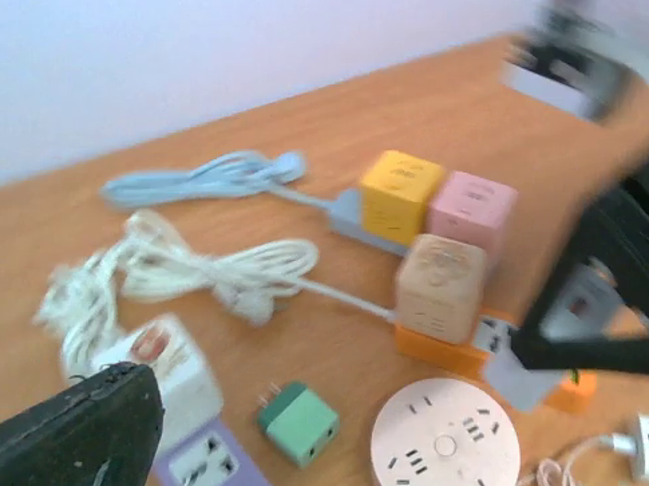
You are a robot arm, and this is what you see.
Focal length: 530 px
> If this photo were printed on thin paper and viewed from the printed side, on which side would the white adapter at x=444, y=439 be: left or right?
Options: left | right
right
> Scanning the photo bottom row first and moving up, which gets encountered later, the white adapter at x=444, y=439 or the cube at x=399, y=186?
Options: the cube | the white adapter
the cube
